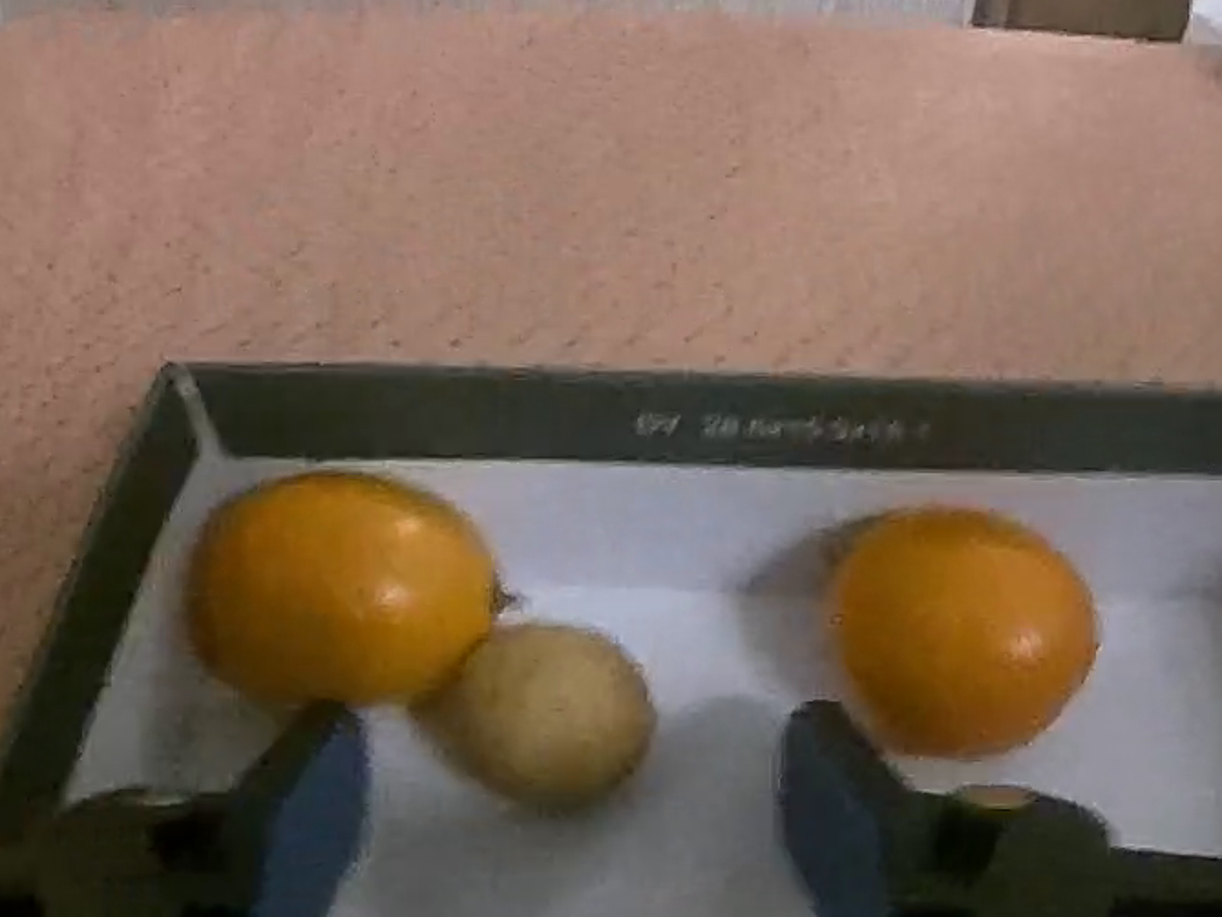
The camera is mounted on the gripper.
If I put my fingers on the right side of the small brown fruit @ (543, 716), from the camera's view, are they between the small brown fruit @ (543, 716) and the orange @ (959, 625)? Yes.
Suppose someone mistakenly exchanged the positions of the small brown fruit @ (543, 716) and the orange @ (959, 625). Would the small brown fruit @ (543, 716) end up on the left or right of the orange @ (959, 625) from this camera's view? Right.
